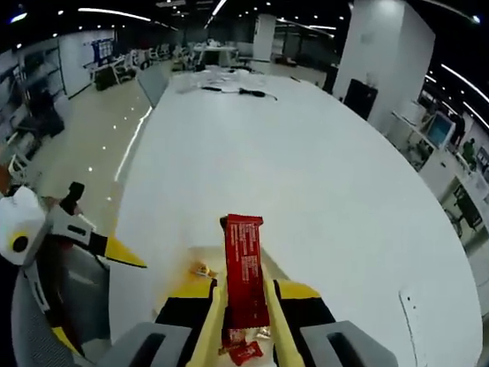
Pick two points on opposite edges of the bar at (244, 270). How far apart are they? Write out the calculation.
Actual size ≈ 2.6 cm
Endpoints: (226, 272), (262, 269)
Size in pixels = √((262 - 226)² + (272 - 269)²) = 36 px
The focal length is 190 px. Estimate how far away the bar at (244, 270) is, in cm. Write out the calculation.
Depth = focal length × actual size / size in pixels = 190 × 2.6 / 36 = 13.7 cm
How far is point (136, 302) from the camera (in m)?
0.235
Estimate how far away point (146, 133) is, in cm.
55.0
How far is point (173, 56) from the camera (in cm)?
423.1
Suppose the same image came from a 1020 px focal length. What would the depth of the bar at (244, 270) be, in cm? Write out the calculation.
Depth = focal length × actual size / size in pixels = 1020 × 2.6 / 36 = 73.7 cm
